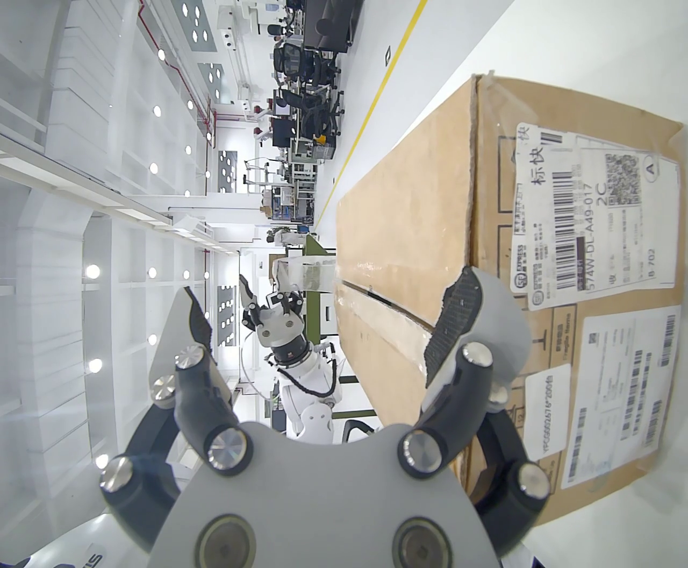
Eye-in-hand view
Input: How far is the point at (561, 92) from me, looking through this camera? Tell me briefly.
Output: The distance from the camera to the point at (561, 92) is 0.105 m.
Input: How far is the shipping labels @ (586, 215) from me, looking through this camera? Tell me briefly.
Output: The distance from the camera to the shipping labels @ (586, 215) is 0.111 m.
Input: How far is the point at (473, 342) from me, looking through this camera? Tell me briefly.
Output: The distance from the camera to the point at (473, 342) is 0.073 m.
Input: How far is the point at (441, 18) from me, looking through this camera? Tell me briefly.
Output: The distance from the camera to the point at (441, 18) is 1.318 m.
Input: How far is the point at (559, 14) from me, looking through this camera? Tell me briefly.
Output: The distance from the camera to the point at (559, 14) is 0.193 m.
Input: How far is the point at (90, 316) from me, looking through this camera? Tell me briefly.
Output: The distance from the camera to the point at (90, 316) is 4.001 m.
